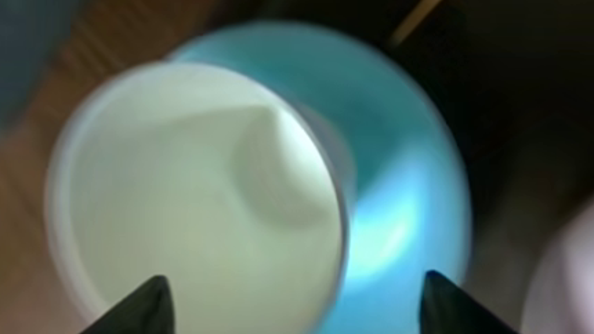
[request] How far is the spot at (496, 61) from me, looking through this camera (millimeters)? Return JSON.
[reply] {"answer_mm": 161}
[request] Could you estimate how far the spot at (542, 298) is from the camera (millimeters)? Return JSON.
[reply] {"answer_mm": 168}
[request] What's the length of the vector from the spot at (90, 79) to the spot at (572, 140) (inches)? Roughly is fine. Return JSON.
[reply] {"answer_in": 8}
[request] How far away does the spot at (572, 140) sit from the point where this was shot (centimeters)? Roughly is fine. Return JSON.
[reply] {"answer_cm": 16}
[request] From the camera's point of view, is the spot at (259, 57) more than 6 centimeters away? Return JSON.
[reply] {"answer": true}
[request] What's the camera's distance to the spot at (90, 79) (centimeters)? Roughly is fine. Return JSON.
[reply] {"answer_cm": 21}
